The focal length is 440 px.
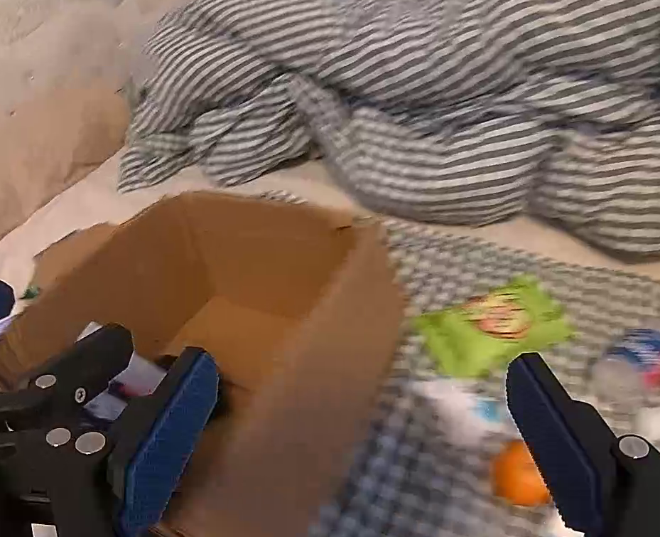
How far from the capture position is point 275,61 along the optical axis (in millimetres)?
673

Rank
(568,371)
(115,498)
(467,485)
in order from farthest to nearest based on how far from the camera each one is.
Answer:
(568,371) > (467,485) > (115,498)

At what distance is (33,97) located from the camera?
103.1 cm

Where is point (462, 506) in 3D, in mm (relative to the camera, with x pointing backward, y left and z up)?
(-296, -99, -188)

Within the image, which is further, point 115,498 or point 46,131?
point 46,131

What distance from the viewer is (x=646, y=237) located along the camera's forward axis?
0.425 metres

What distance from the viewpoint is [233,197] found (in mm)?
417

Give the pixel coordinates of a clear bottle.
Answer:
(638, 353)

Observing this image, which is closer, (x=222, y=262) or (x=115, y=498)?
(x=115, y=498)

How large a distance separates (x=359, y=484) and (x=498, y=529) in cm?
11.8

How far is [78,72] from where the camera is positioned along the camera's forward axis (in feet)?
3.783

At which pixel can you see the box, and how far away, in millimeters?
(236, 300), 509 millimeters

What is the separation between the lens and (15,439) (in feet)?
0.243

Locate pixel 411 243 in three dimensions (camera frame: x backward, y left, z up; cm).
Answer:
(-56.3, -10.6, 3.2)

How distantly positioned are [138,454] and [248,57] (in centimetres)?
74.5

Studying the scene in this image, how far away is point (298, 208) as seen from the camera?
38.8cm

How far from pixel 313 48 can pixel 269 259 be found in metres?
0.369

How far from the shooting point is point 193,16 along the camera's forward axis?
0.724 m

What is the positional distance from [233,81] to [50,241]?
44.7 cm
